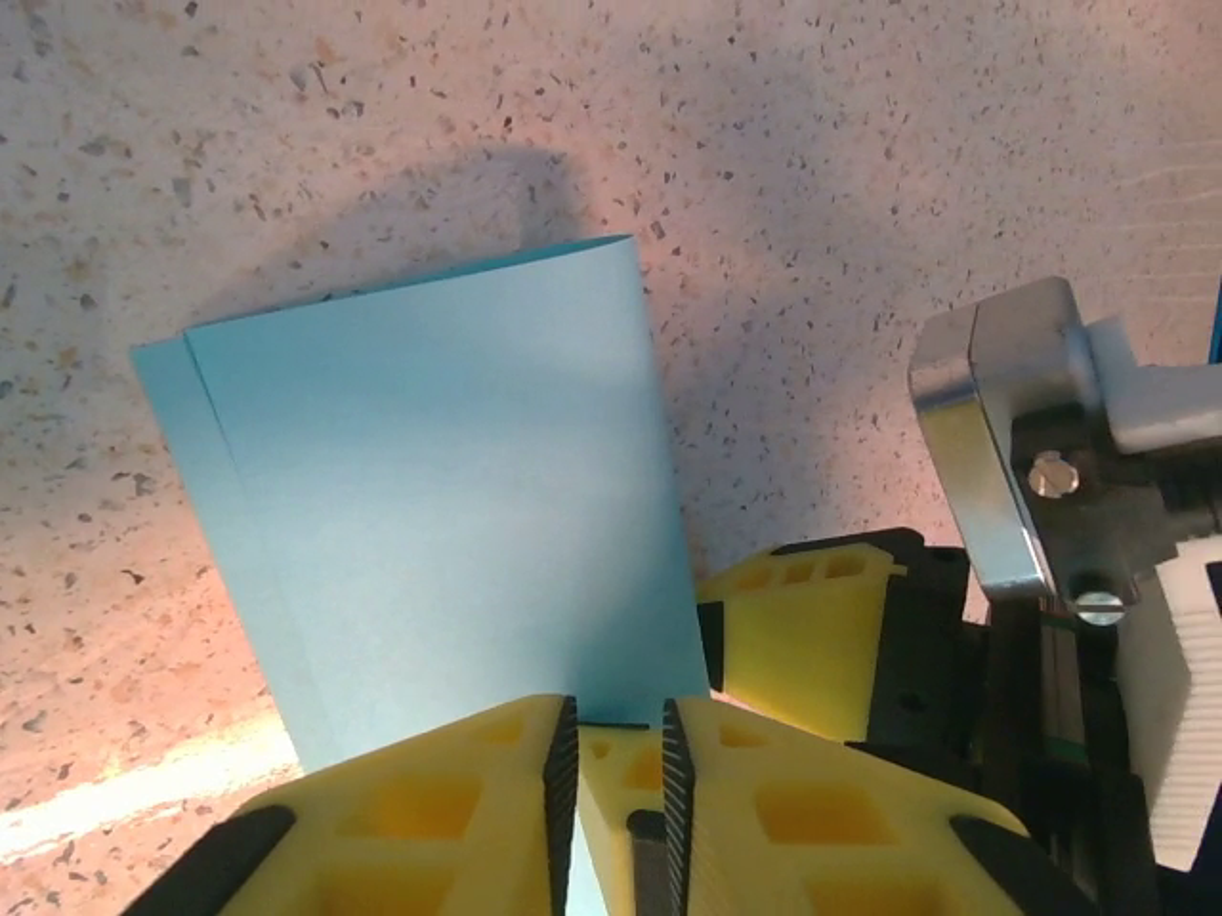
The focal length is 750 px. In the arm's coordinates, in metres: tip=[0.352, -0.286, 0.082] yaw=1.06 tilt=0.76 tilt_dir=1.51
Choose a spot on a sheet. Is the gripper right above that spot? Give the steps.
Sheet: pixel (438, 497)
Where the gripper would land: (408, 596)
Gap right in the image ≈ 0.006 m
Gap up in the image ≈ 0.020 m
Image right, in the arm's axes = (cos(yaw), sin(yaw)) = (cos(1.06), sin(1.06)) = (0.489, 0.872)
Image up, in the arm's axes = (-sin(yaw), cos(yaw)) = (-0.872, 0.489)
Move = gap right × image right + gap up × image up = 0.006 × (0.489, 0.872) + 0.020 × (-0.872, 0.489) = (-0.015, 0.015) m
Goal = tip + move = (0.352, -0.286) + (-0.015, 0.015) = (0.337, -0.271) m
Distance to move = √((-0.015)² + 0.015²) = 0.021 m
Lined up (within 0.02 m)? 0.021 ≥ 0.02, so no
